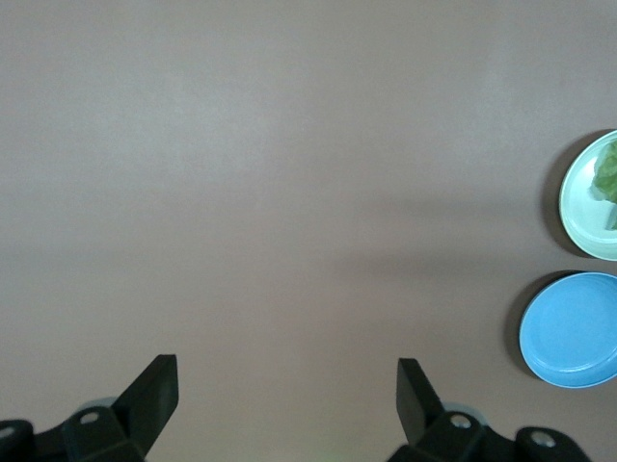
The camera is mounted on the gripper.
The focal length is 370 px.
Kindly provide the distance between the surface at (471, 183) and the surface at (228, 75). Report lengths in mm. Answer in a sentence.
A string stretched from the surface at (471, 183) to the surface at (228, 75) would measure 397 mm.
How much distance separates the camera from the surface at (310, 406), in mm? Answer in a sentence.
Along the camera's viewing axis, the surface at (310, 406) is 637 mm out.
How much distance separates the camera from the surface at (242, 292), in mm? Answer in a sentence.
From the look of it, the surface at (242, 292) is 600 mm from the camera.
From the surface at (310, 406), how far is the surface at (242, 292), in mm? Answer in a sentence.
The distance from the surface at (310, 406) to the surface at (242, 292) is 233 mm.
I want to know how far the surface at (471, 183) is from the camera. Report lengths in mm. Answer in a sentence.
The distance from the camera to the surface at (471, 183) comes out to 567 mm.
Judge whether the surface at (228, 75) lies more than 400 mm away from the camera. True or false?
true
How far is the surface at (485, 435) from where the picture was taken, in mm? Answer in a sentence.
The estimated depth of the surface at (485, 435) from the camera is 101 mm.
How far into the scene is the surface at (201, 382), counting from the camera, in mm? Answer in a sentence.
Relative to the camera, the surface at (201, 382) sits at a depth of 630 mm.
